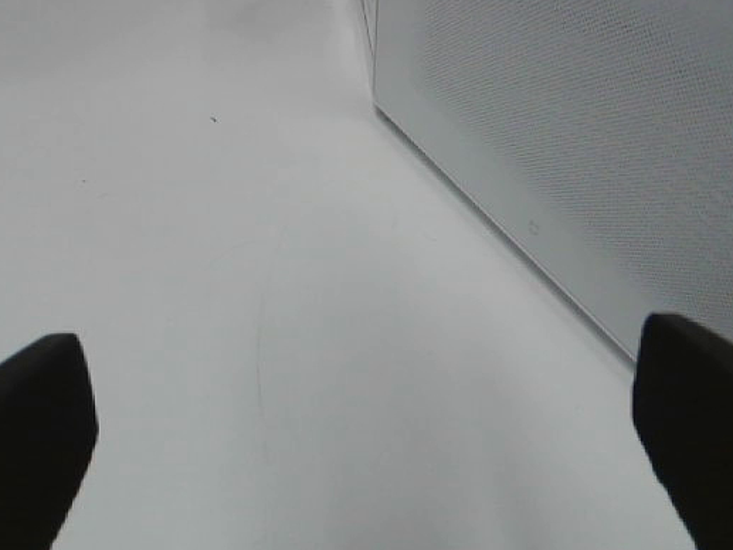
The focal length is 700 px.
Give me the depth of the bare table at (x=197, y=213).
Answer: 18.8 inches
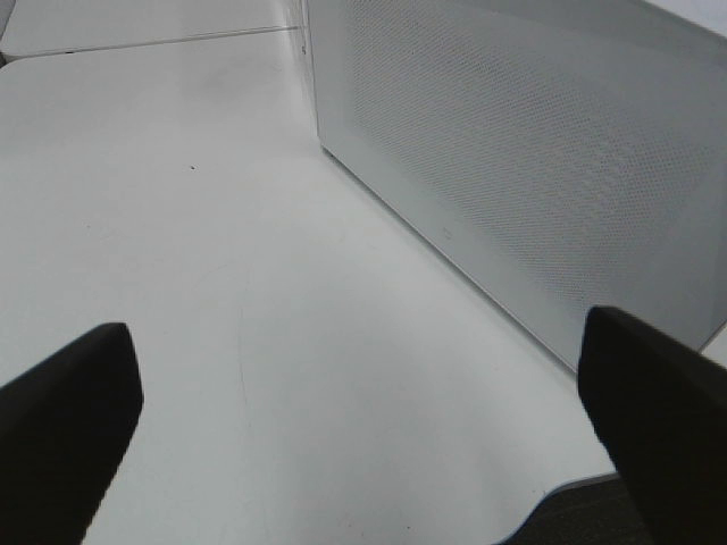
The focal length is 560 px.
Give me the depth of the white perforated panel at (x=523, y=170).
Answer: 12.9 inches
